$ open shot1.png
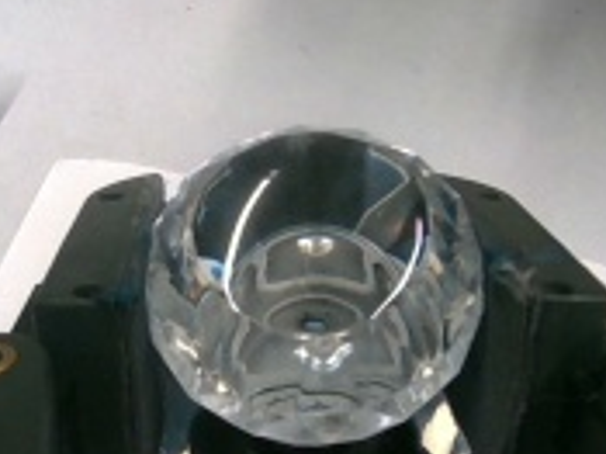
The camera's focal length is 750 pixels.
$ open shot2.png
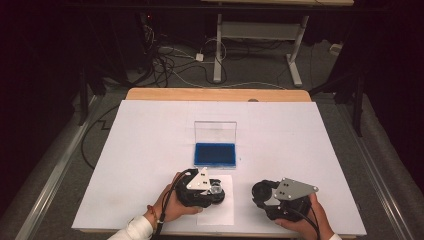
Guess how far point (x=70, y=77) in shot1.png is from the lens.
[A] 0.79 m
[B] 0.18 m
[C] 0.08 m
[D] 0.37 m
B
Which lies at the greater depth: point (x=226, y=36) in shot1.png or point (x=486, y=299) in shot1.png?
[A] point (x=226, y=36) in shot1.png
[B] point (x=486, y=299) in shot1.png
A
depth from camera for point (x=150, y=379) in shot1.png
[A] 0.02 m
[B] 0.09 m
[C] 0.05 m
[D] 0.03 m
B
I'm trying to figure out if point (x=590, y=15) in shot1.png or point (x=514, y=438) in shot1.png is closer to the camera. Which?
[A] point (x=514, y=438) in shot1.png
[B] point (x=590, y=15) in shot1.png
A
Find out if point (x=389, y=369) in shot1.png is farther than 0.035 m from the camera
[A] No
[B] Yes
B
